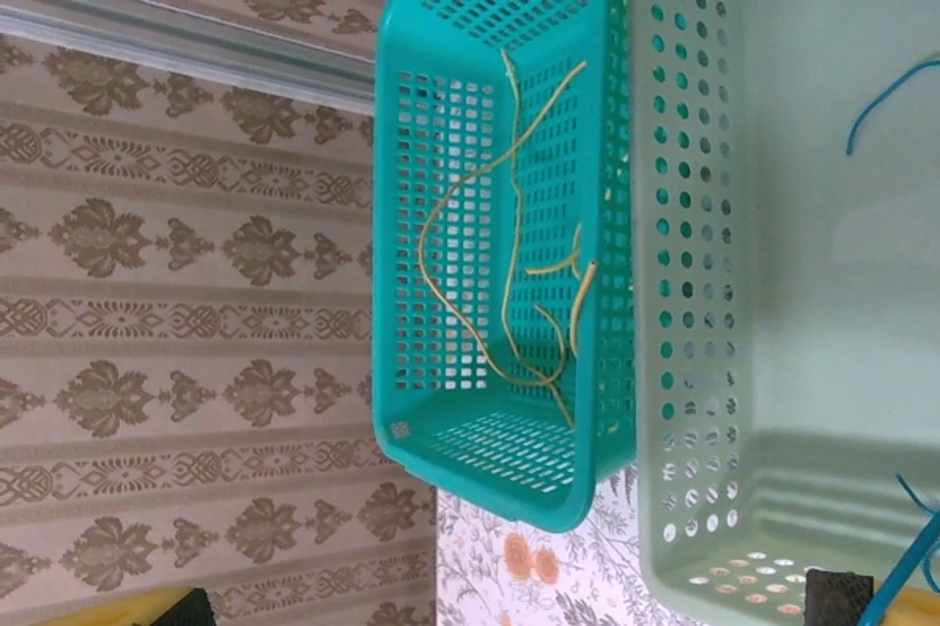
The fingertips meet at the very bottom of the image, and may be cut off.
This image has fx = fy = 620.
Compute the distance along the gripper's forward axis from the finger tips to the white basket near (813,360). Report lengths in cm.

approx. 20.6 cm

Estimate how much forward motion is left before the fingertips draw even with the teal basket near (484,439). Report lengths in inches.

approx. 12.6 in

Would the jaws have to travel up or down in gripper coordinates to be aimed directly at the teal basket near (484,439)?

down

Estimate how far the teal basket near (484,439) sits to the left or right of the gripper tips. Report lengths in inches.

left 0.6 in

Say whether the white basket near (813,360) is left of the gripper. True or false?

false

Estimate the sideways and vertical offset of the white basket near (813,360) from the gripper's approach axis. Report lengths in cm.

right 15.1 cm, then down 4.9 cm

